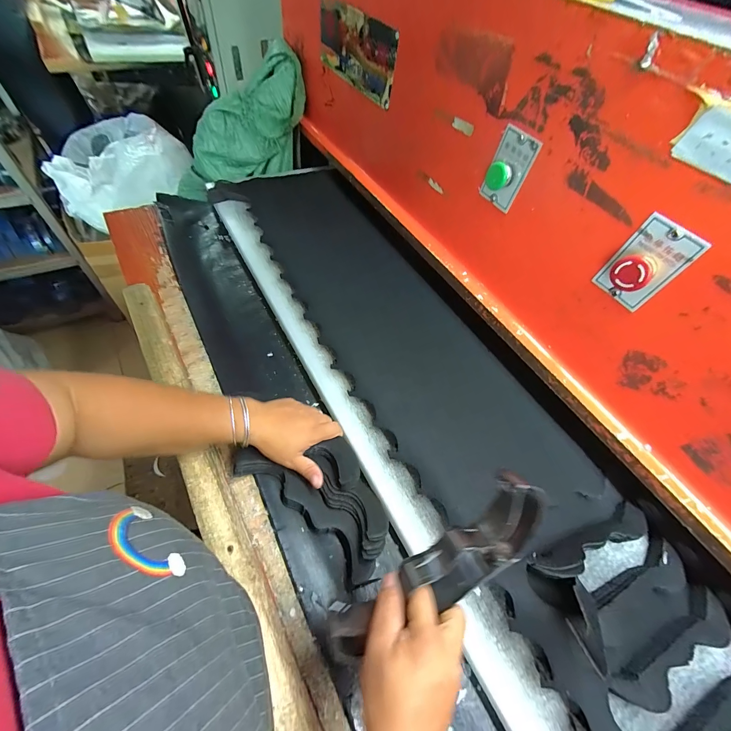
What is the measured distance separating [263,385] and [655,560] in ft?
1.978

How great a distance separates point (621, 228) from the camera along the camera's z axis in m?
0.346

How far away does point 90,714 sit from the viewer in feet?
0.446

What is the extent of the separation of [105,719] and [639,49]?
593 mm

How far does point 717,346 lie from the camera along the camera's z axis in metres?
0.317

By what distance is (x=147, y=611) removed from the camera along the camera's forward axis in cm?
18.5

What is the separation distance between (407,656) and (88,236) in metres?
1.655

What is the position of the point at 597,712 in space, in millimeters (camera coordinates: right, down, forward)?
(237, 354, 317)

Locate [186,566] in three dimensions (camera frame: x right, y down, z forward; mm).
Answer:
(-130, 146, 226)

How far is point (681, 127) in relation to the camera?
28.1 centimetres

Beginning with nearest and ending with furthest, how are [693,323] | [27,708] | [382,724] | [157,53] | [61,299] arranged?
1. [27,708]
2. [382,724]
3. [693,323]
4. [157,53]
5. [61,299]

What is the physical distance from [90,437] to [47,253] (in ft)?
4.629

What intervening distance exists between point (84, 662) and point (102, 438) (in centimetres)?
24.8

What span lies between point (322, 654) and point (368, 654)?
0.441 feet

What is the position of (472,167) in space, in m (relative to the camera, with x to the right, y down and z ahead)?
(0.163, -0.301, 0.473)

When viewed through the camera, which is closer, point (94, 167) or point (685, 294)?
point (685, 294)

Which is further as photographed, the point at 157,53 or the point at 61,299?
the point at 61,299

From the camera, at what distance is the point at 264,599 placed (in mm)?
347

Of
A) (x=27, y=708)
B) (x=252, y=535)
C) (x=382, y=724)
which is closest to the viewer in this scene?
(x=27, y=708)

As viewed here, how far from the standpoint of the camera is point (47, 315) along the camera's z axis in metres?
1.336

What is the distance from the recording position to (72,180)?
3.300 ft

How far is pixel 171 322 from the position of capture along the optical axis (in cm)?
56.0

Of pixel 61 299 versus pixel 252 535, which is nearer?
pixel 252 535
